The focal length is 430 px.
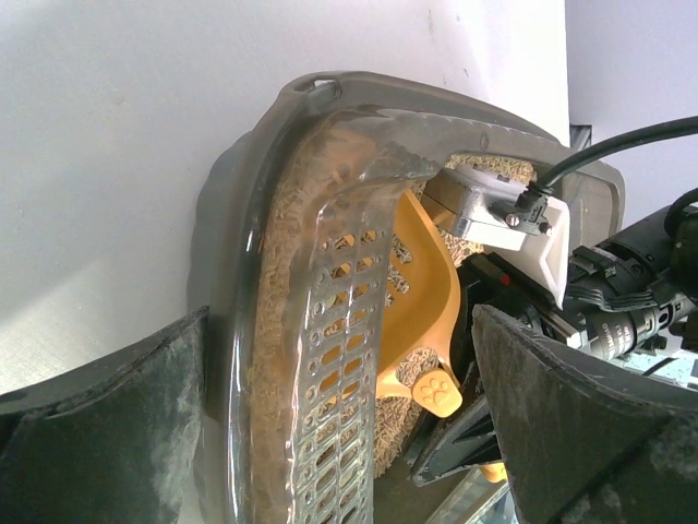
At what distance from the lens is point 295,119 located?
0.427 ft

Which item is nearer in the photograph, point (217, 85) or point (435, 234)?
point (217, 85)

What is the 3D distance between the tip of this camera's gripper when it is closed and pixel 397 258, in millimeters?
64

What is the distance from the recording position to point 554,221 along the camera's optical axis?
18.1cm

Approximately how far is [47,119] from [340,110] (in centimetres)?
9.3

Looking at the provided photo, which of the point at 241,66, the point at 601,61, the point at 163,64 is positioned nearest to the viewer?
the point at 163,64

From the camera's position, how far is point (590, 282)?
217 millimetres

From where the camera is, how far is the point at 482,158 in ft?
0.645

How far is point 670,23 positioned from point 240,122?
1.926ft

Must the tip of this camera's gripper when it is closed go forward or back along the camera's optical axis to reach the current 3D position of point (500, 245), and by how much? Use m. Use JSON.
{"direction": "forward", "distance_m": 0.033}

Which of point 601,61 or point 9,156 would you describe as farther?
point 601,61

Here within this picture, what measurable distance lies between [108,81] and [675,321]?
280 mm

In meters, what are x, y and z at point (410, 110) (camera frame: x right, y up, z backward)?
(0.022, 0.057, -0.158)

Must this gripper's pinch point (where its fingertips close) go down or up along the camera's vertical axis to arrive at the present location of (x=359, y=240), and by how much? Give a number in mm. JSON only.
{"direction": "up", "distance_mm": 26}

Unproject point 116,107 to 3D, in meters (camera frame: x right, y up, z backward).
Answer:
(-0.083, 0.054, -0.147)

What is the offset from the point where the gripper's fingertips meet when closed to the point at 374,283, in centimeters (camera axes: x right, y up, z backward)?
(1.1, 1.1, -1.4)

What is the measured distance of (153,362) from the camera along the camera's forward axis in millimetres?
98

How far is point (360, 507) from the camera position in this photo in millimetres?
186

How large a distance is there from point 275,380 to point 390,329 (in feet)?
0.274

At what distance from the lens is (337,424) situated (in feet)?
0.534

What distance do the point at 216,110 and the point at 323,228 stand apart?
0.079 m

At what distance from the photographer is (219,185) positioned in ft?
0.591

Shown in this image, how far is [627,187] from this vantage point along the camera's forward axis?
0.678m

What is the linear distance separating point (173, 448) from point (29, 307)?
0.245 feet

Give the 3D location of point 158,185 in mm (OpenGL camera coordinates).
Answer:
(-75, 30, -163)

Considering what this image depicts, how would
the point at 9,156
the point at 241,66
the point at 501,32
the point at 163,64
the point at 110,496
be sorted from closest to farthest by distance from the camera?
the point at 110,496 → the point at 9,156 → the point at 163,64 → the point at 241,66 → the point at 501,32

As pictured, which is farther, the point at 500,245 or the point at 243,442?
the point at 500,245
